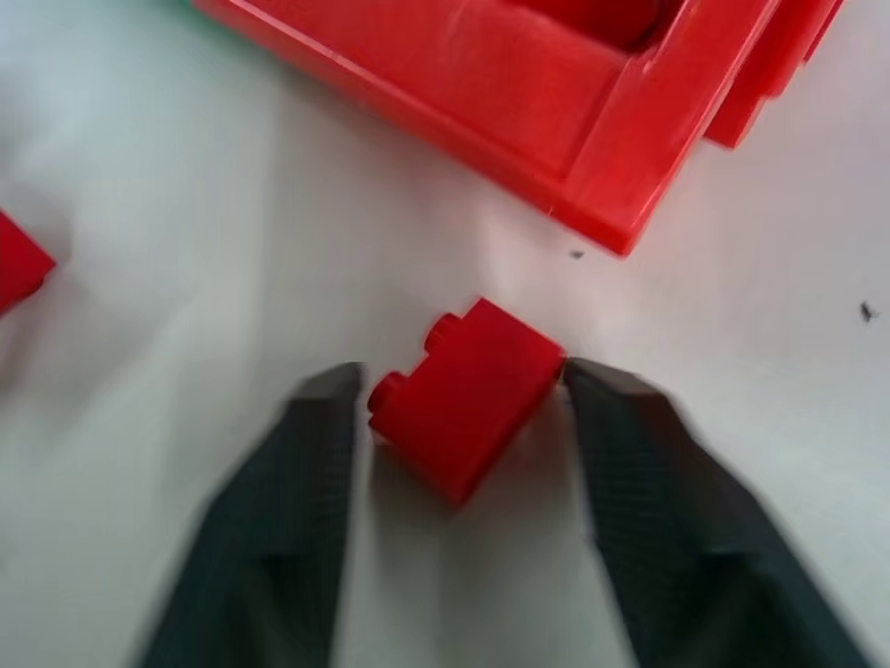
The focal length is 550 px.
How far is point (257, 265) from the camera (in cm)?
13.5
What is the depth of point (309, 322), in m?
0.125
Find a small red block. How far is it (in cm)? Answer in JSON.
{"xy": [466, 393], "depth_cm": 10.0}
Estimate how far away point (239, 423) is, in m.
0.116
